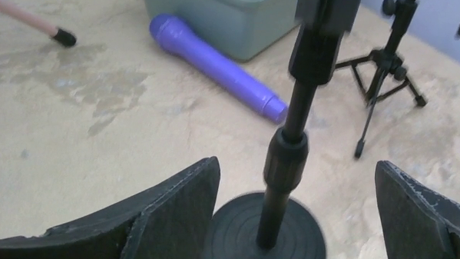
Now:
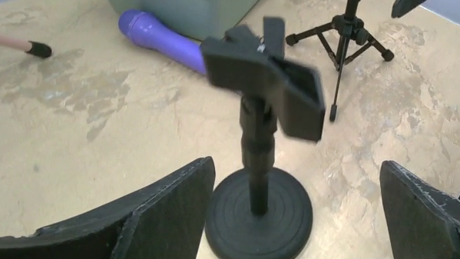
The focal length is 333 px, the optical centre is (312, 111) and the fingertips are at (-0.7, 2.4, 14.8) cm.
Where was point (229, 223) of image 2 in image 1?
[228, 253]
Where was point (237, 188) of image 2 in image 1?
[244, 212]
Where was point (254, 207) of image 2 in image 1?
[261, 238]
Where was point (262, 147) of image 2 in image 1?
[294, 155]
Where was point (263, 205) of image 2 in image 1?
[272, 236]
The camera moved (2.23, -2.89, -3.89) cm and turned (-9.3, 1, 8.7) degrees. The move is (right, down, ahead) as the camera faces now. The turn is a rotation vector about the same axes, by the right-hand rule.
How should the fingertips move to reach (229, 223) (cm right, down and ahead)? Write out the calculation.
In image 1: (228, 253)
Lens distortion: small
Corrected for the turn = (228, 253) rotated by (9.3, -1, -8.7) degrees = (244, 204)
Disparity in y = 204 − 223 = -19 px
Pixels from centre = 204 − 111 = 93 px
Depth = (focal length × move down − pixels from centre × move ahead) / disparity = (333 × (-2.89) − 93 × (-3.89)) / (-19) = (-962.37 − (-361.77)) / (-19) = -600.6 / (-19) = 31.6 cm
Right of the camera = (x − centre x) × depth / focal length = (229 − 312) × 31.6 / 333 = -7.9 cm
Down from the camera = (y − centre y) × depth / focal length = (223 − 111) × 31.6 / 333 = 10.6 cm
From the fingertips = (right, down, depth) − fingertips = (-7.9, 10.6, 31.6) − (-0.7, 2.4, 14.8) = (-7.2, 8.2, 16.8) cm
Would the fingertips close on that exact spot? no
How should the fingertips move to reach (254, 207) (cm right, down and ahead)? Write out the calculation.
In image 1: (261, 238)
Lens distortion: small
Corrected for the turn = (261, 238) rotated by (9.3, -1, -8.7) degrees = (273, 186)
Disparity in y = 186 − 207 = -21 px
Pixels from centre = 186 − 111 = 75 px
Depth = (focal length × move down − pixels from centre × move ahead) / disparity = (333 × (-2.89) − 75 × (-3.89)) / (-21) = (-962.37 − (-291.75)) / (-21) = -670.62 / (-21) = 31.9 cm
Right of the camera = (x − centre x) × depth / focal length = (254 − 312) × 31.9 / 333 = -5.6 cm
Down from the camera = (y − centre y) × depth / focal length = (207 − 111) × 31.9 / 333 = 9.2 cm
From the fingertips = (right, down, depth) − fingertips = (-5.6, 9.2, 31.9) − (-0.7, 2.4, 14.8) = (-4.9, 6.8, 17.1) cm
Would the fingertips close on that exact spot? no
